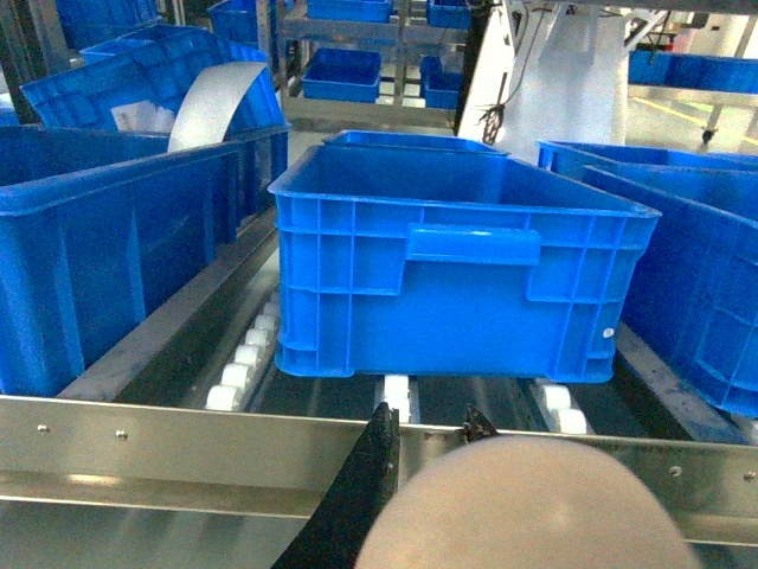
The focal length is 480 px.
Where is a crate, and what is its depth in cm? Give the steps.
Pixel: (430, 261)
Edges: (280, 259), (632, 267)
Span in the image = √((632 - 280)² + (267 - 259)²) = 352 px
Actual span ≈ 29.7 cm
Depth = focal length × actual span / span in the image = 480 × 29.7 / 352 = 40.5 cm
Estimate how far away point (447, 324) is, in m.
0.41
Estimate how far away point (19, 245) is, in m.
0.31
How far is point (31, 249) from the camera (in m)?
0.32
